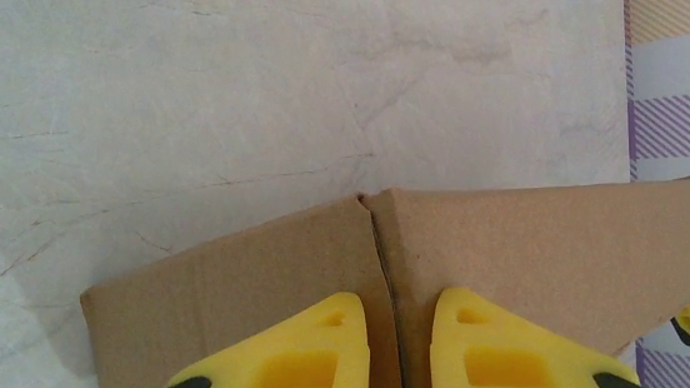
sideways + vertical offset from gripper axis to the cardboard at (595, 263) Right: 5.9 centimeters and down: 2.5 centimeters
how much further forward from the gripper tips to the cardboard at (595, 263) 4.5 centimeters
